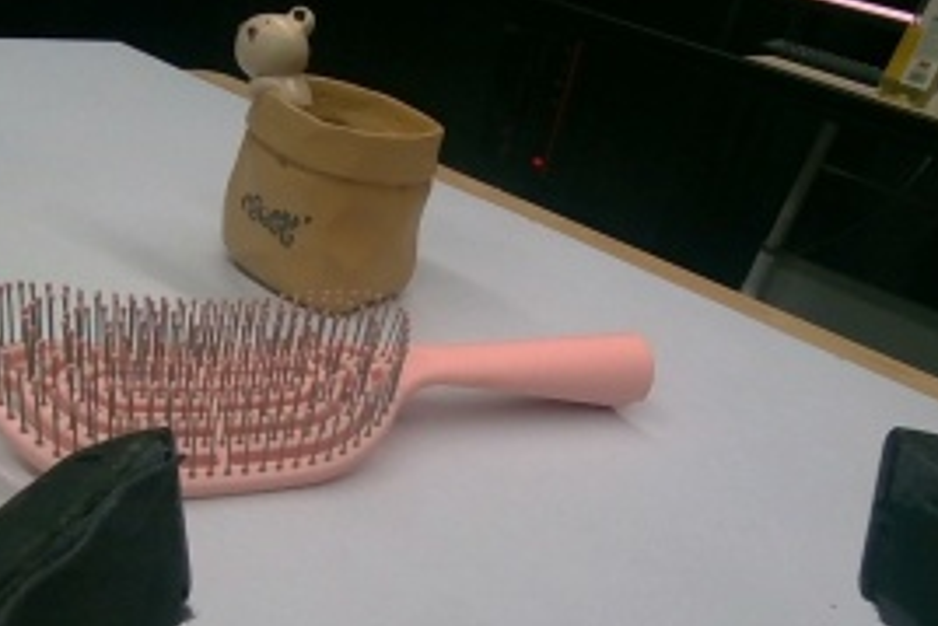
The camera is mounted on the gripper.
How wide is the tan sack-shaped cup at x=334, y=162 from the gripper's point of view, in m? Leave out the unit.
0.080
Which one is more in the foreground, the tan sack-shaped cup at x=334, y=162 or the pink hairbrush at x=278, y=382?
pink hairbrush
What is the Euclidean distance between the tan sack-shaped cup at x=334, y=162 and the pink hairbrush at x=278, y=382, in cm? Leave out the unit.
10.0
